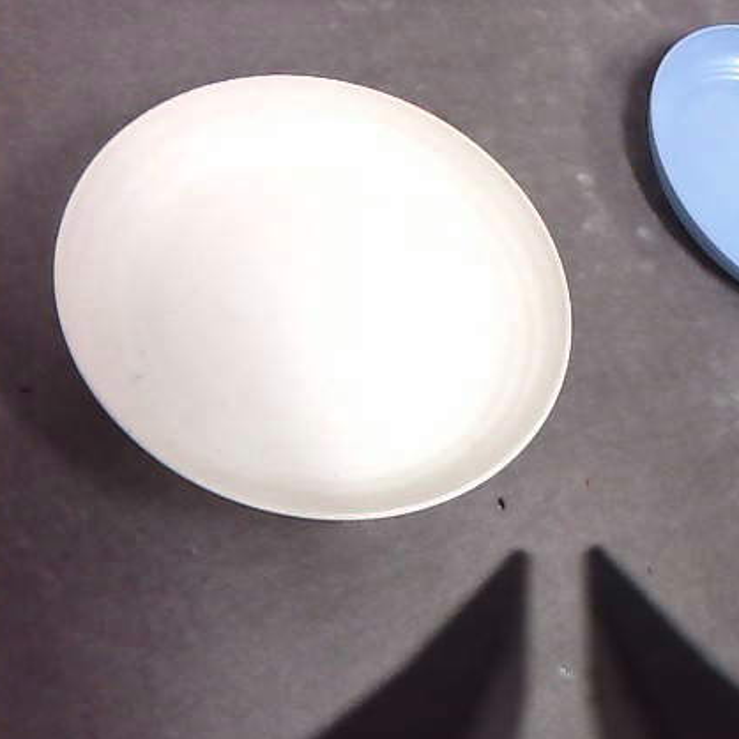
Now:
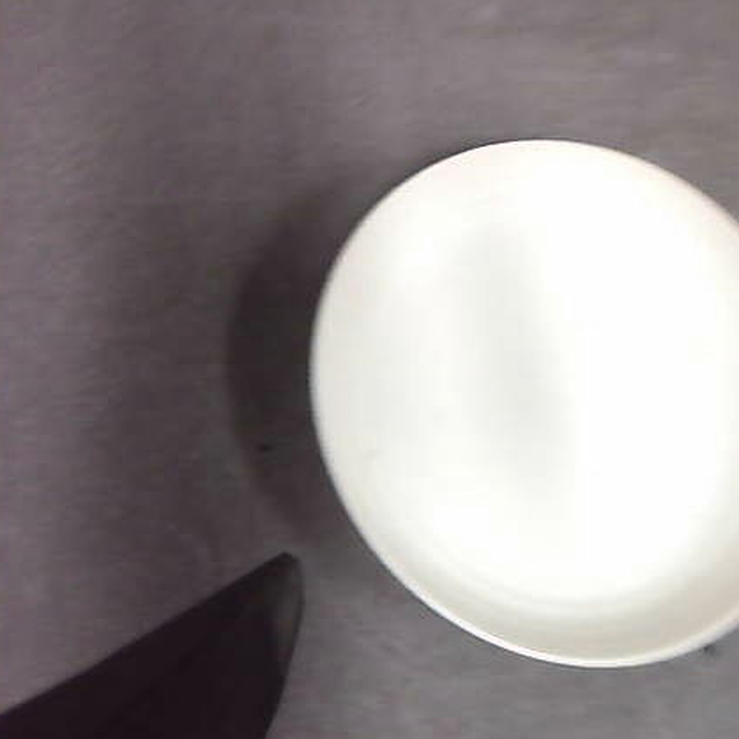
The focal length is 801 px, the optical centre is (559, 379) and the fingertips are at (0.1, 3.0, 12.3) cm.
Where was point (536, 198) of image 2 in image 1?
[265, 132]
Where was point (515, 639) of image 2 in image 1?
[304, 509]
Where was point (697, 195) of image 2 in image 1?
[423, 113]
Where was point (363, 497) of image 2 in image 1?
[132, 415]
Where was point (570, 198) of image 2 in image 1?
[299, 129]
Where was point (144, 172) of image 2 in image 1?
out of view
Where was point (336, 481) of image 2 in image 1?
[102, 404]
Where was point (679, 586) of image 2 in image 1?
[464, 446]
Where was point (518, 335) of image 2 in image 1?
[269, 254]
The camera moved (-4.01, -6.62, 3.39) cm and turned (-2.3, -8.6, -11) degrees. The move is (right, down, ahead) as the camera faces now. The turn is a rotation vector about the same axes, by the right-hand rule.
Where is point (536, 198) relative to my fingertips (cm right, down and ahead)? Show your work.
Match in image 1: (265, 132)
Lens distortion: small
With the camera's turn undone = (265, 132) rotated by (2.3, 8.6, 11) degrees = (445, 67)
Parallax in y = 67 - 198 = -131 px
Pixels from centre = 67 - 379 = -312 px
Depth = (focal length * move down - pixels from centre * move ahead) / parallax = (801 * (-6.62) - (-312) * 3.39) / (-131) = (-5302.62 - (-1057.68)) / (-131) = -4244.94 / (-131) = 32.4 cm
Right of the camera = (x - centre x) * depth / focal length = (536 - 559) * 32.4 / 801 = -0.9 cm
Down from the camera = (y - centre y) * depth / focal length = (198 - 379) * 32.4 / 801 = -7.3 cm
Offset = (right, down, depth) - fingertips = (-0.9, -7.3, 32.4) - (0.1, 3.0, 12.3) = (-1.0, -10.3, 20.1) cm
Between the fingers? no
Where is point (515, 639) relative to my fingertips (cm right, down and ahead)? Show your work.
Match in image 1: (304, 509)
Lens distortion: small
With the camera's turn undone = (304, 509) rotated by (2.3, 8.6, 11) degrees = (415, 435)
Parallax in y = 435 - 639 = -204 px
Pixels from centre = 435 - 379 = 56 px
Depth = (focal length * move down - pixels from centre * move ahead) / parallax = (801 * (-6.62) - 56 * 3.39) / (-204) = (-5302.62 - 189.84) / (-204) = -5492.46 / (-204) = 26.9 cm
Right of the camera = (x - centre x) * depth / focal length = (515 - 559) * 26.9 / 801 = -1.5 cm
Down from the camera = (y - centre y) * depth / focal length = (639 - 379) * 26.9 / 801 = 8.7 cm
Offset = (right, down, depth) - fingertips = (-1.5, 8.7, 26.9) - (0.1, 3.0, 12.3) = (-1.6, 5.7, 14.6) cm
Between the fingers? no
